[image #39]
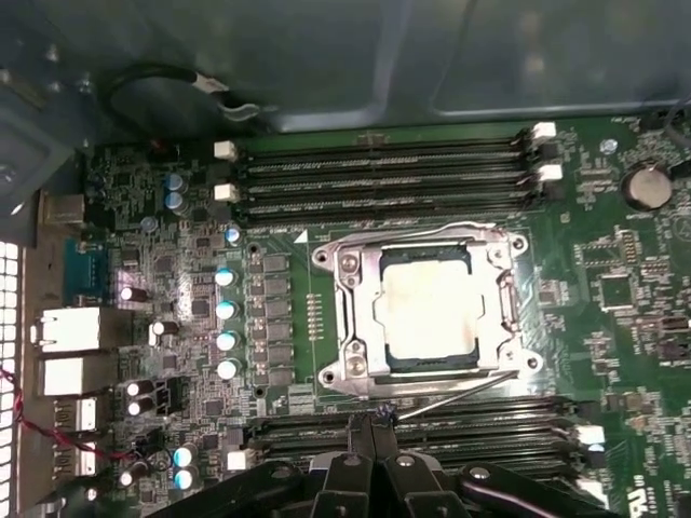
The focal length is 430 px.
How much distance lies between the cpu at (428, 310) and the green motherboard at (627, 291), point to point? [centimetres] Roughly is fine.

Approximately 10 cm

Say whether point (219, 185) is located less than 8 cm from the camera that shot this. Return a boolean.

False

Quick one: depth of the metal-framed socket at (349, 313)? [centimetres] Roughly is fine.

Approximately 20 cm

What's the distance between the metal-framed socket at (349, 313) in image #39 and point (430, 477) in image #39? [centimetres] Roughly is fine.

Approximately 10 cm

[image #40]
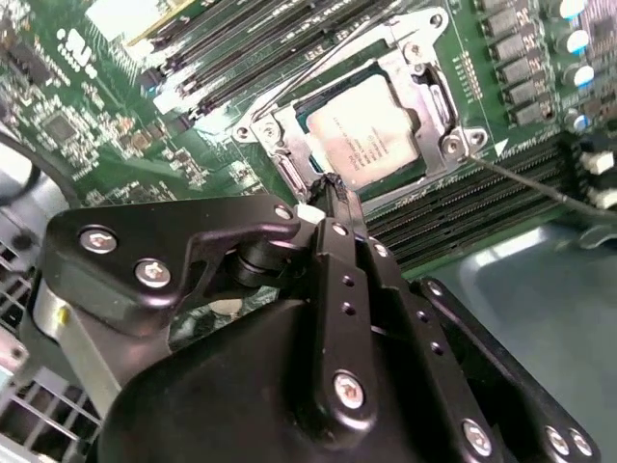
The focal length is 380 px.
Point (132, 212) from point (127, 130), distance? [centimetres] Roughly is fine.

Approximately 11 cm

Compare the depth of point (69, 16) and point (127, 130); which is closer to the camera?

Point (69, 16)

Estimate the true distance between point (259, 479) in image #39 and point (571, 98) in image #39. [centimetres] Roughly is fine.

Approximately 21 cm

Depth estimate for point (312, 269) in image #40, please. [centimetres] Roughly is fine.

Approximately 10 cm

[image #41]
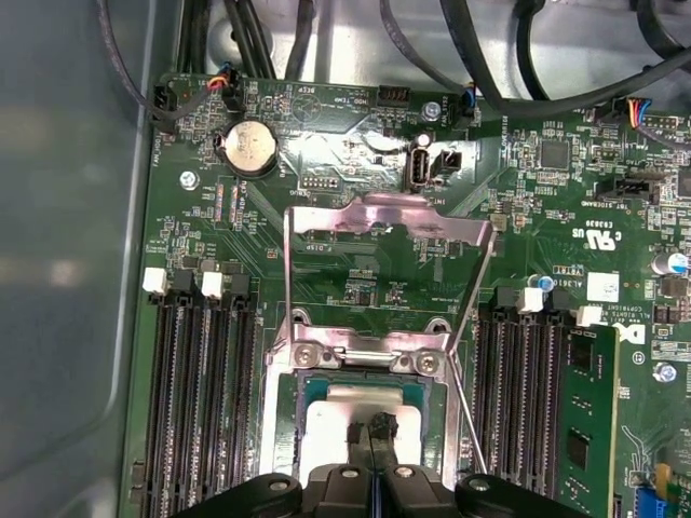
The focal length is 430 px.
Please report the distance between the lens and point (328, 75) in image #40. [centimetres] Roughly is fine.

Approximately 16 cm

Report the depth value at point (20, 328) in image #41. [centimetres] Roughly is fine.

Approximately 11 cm

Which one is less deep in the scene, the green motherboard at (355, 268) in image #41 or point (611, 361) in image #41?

Point (611, 361) in image #41

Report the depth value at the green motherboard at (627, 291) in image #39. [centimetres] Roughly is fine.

Approximately 20 cm

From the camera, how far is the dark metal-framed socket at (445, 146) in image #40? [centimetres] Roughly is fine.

Approximately 17 cm

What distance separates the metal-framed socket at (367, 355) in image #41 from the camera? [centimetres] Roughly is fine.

Approximately 16 cm

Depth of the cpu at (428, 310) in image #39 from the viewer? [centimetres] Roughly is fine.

Approximately 19 cm

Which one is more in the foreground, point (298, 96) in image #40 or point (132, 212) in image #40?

Point (132, 212) in image #40

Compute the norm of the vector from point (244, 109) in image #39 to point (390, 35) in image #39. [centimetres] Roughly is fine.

Approximately 7 cm

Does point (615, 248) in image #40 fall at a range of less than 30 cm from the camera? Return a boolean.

True

